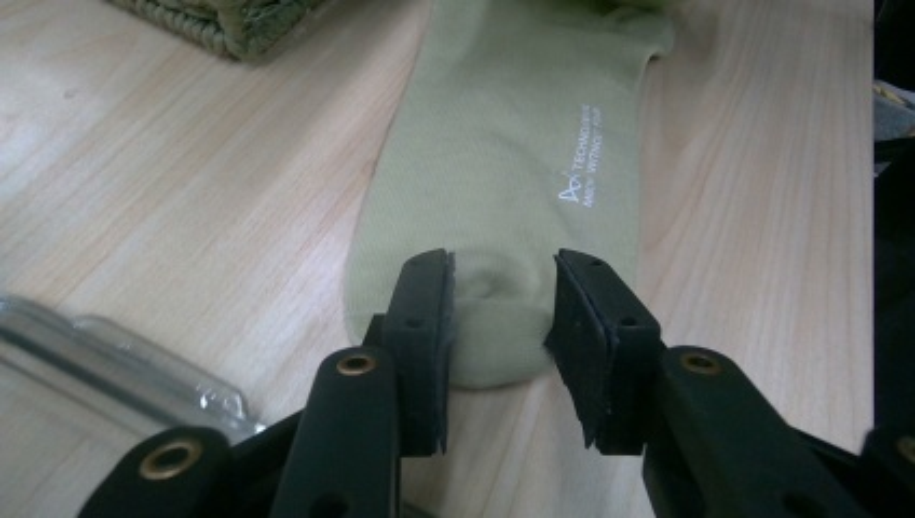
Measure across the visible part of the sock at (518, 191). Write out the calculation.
Physical size ≈ 7.8 cm
Edge pixels: (375, 169), (637, 211)
Size in pixels = sqrt((637 - 375)^2 + (211 - 169)^2) = 265 px
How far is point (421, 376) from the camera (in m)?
0.069
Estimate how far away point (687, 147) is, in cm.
15.8
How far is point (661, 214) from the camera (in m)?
0.143
